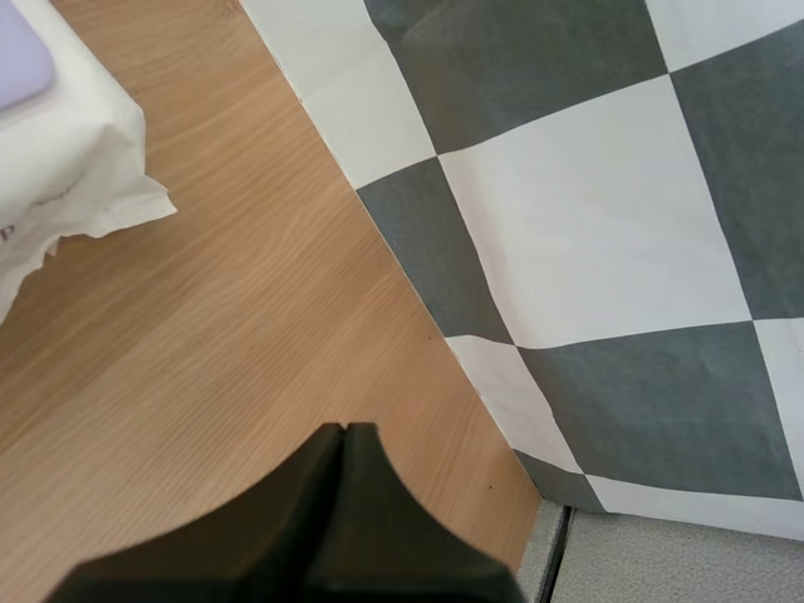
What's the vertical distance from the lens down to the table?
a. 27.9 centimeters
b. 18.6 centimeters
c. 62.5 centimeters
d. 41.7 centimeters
a. 27.9 centimeters
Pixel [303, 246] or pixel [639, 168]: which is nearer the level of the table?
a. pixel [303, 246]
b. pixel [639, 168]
a. pixel [303, 246]
